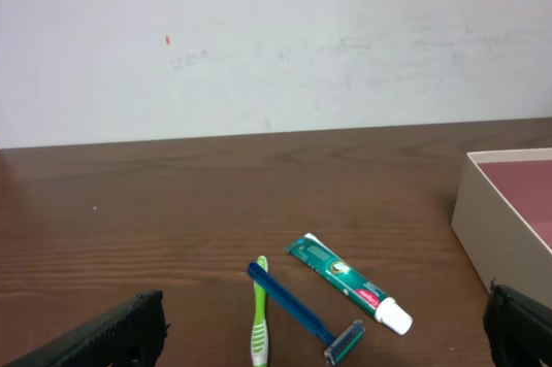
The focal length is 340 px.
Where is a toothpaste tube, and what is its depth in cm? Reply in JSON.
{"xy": [310, 251], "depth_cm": 32.9}
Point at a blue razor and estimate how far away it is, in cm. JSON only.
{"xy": [339, 344], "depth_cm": 24.7}
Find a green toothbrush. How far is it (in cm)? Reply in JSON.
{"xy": [259, 331], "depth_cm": 25.4}
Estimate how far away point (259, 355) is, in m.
0.239
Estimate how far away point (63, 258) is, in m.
0.356
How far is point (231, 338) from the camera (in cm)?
26.8
